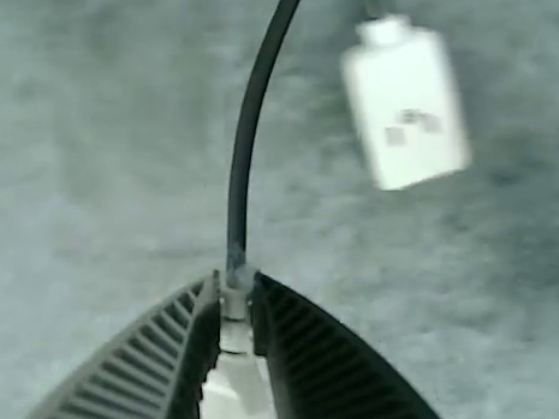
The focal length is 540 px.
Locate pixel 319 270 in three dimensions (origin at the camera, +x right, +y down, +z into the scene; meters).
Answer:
(0.017, 0.026, 0.230)

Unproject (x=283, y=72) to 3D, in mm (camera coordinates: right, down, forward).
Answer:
(1, -52, 206)

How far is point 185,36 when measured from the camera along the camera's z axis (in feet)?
0.679

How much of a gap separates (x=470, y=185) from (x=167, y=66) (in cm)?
12.6

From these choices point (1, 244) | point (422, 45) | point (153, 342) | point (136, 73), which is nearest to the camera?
point (153, 342)

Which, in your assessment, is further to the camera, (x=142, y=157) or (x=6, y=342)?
(x=6, y=342)

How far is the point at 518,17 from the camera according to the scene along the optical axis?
188mm

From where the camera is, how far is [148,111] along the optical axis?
0.219 meters

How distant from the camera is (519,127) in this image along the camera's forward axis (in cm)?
20.0

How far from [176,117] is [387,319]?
4.85 inches

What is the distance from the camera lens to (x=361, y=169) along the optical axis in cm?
21.3

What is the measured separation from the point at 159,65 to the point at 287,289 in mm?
127

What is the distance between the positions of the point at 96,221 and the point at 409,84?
14.4 centimetres

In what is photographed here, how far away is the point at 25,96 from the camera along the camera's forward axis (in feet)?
0.739

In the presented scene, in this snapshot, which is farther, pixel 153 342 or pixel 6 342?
pixel 6 342

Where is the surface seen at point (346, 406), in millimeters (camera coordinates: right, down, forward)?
(11, 32, 88)

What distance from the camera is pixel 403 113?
0.183 m

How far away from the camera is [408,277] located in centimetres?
22.6

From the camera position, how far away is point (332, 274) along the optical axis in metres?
0.230

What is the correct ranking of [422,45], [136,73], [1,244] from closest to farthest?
1. [422,45]
2. [136,73]
3. [1,244]

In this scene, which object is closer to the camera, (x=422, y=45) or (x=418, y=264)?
(x=422, y=45)

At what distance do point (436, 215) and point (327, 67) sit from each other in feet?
0.236

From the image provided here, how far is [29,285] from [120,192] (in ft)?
0.226
